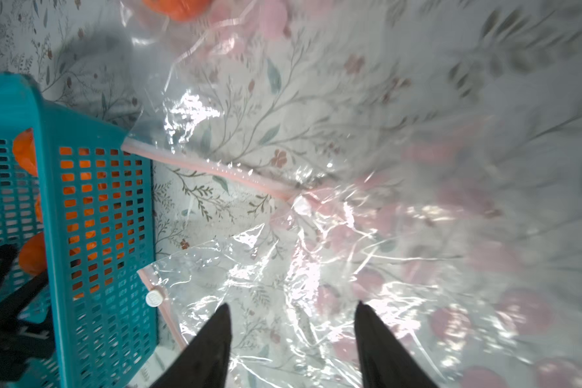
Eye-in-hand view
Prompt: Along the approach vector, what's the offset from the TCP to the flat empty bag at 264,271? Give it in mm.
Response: 101 millimeters.

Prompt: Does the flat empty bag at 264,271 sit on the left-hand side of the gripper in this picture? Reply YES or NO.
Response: YES.

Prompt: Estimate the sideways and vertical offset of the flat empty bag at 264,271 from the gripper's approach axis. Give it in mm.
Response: 34 millimeters to the left; 77 millimeters down.

